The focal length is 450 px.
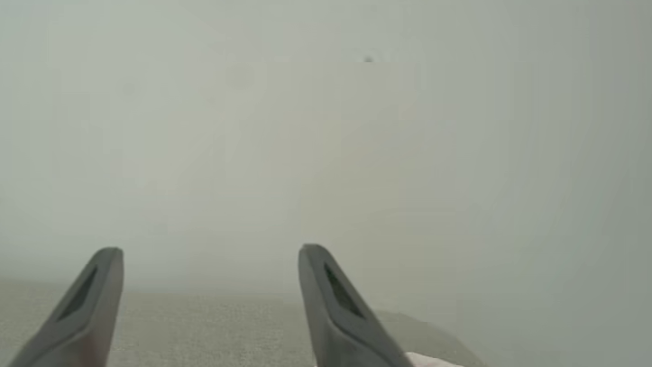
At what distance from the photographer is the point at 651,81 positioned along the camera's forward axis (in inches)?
21.48

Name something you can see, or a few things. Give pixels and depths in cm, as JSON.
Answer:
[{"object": "pale wall", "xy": [226, 68], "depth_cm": 44.1}]

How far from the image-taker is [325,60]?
0.461 m

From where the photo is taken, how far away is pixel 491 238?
1.860 ft

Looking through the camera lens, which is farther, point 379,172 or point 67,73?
point 379,172

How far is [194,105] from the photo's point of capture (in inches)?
17.47

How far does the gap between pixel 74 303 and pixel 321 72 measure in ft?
1.342

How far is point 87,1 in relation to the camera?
1.291 ft

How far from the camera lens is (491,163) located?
535mm

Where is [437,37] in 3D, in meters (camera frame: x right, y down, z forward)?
(0.104, -0.139, 0.480)

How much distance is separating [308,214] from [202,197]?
0.122 metres

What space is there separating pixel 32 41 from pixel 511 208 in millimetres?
542

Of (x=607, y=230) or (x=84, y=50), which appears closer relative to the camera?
(x=84, y=50)

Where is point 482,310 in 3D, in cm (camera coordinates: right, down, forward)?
(19.9, 16.5, 60.1)

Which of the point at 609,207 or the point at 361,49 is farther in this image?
the point at 609,207

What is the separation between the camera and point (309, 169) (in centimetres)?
49.2

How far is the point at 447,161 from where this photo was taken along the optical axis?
1.719 feet

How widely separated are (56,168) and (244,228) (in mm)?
217
